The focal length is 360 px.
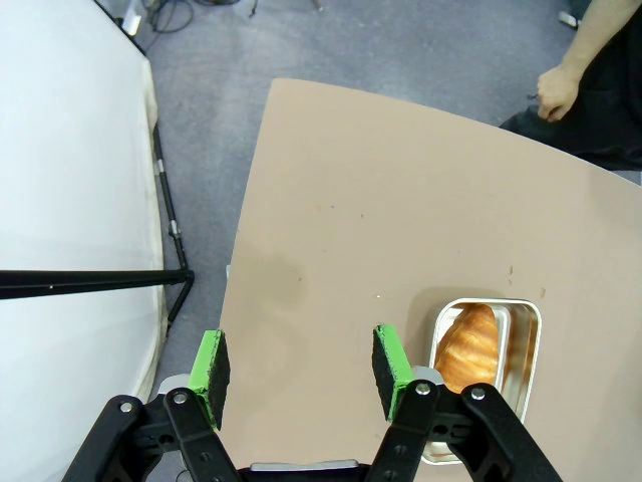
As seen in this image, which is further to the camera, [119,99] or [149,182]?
[149,182]

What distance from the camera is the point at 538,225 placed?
39.7 centimetres

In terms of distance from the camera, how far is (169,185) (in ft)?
5.19

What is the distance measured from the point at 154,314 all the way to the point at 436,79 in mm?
1710

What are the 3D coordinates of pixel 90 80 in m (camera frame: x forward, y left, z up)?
(1.051, 0.807, 0.609)

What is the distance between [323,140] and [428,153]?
125 millimetres

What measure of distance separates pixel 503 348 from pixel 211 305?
1.34 m

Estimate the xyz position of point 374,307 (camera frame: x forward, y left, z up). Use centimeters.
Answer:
(39.2, -6.7, -6.4)

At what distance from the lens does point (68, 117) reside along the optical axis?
3.031 ft

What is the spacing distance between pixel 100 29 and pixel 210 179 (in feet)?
2.75

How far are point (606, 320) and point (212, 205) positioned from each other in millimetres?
1493

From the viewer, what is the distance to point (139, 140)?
4.895 ft

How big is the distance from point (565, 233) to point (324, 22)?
5.595 feet

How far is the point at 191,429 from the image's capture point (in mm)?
83

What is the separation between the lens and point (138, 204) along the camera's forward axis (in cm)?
143.2

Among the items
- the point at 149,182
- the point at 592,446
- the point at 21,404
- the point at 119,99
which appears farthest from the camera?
the point at 149,182

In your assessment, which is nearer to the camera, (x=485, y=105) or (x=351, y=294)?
(x=351, y=294)

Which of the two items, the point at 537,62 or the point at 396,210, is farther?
the point at 537,62

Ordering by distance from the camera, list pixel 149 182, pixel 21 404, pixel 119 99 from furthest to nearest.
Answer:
pixel 149 182 > pixel 119 99 > pixel 21 404

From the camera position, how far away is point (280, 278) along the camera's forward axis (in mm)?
395

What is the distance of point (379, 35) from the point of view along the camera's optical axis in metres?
1.62

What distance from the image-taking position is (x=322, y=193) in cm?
40.2

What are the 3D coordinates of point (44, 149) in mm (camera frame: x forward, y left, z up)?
(801, 755, 280)
